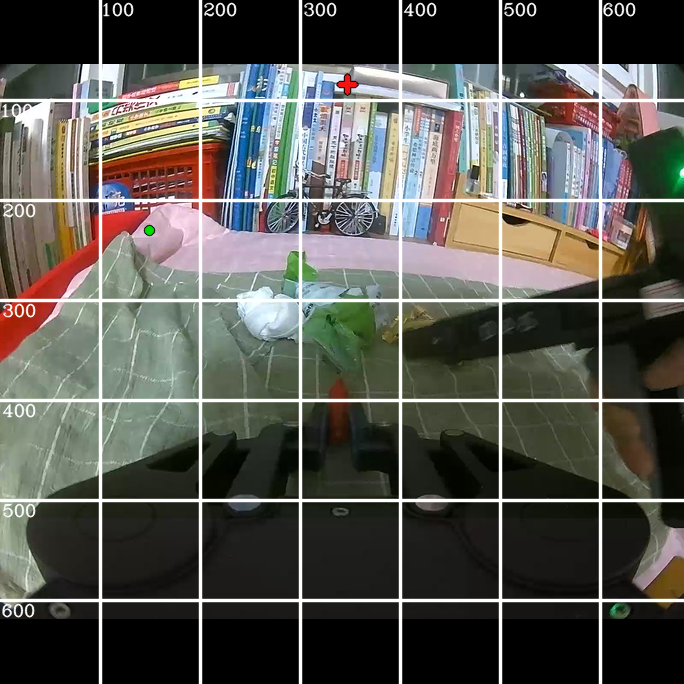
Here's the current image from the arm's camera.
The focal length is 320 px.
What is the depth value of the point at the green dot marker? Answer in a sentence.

Measured from the camera, the point at the green dot marker is 32.2cm away.

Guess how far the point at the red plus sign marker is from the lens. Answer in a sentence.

Looking through the camera, the point at the red plus sign marker is about 36.4cm away.

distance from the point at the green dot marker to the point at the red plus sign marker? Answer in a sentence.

Measured in 3D, the distance from the point at the green dot marker to the point at the red plus sign marker is 34.6cm.

